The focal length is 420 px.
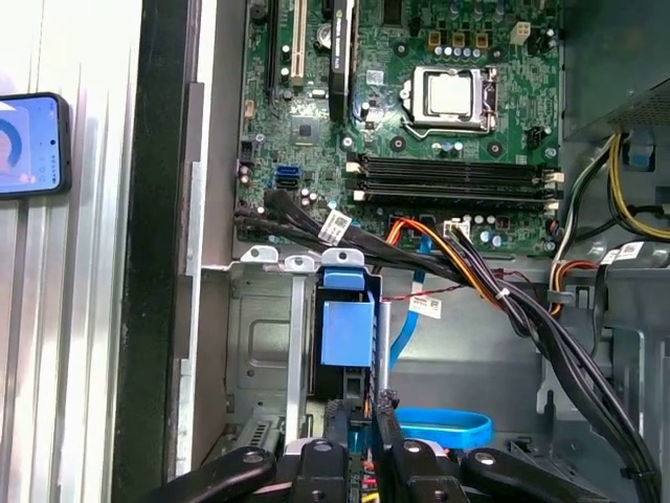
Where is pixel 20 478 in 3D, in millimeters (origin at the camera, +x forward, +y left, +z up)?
(320, 244, -172)

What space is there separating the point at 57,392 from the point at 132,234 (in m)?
0.250

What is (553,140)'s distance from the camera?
31.8 centimetres

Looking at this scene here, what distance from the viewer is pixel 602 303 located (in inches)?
9.71

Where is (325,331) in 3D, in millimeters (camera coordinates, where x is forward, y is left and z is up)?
(168, 3, -30)

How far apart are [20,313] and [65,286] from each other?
0.041 metres

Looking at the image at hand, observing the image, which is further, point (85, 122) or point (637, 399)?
point (85, 122)

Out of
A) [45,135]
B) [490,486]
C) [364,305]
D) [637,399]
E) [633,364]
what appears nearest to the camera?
[490,486]

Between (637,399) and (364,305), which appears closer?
(364,305)

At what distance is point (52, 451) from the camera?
32.1 centimetres

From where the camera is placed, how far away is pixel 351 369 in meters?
0.175

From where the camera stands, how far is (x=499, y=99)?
31.8 cm

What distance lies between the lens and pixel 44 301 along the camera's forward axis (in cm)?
32.4

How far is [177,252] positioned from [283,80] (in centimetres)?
20.6

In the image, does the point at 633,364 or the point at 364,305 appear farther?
the point at 633,364

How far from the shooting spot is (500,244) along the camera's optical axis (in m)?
0.307

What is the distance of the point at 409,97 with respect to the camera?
0.316m

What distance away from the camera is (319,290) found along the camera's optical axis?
0.175m

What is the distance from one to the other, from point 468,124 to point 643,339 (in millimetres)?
182

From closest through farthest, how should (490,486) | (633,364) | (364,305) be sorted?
(490,486)
(364,305)
(633,364)

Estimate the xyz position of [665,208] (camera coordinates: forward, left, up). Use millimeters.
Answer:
(323, -261, 39)

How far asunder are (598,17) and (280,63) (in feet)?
0.752

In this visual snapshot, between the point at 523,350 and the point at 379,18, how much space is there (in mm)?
284
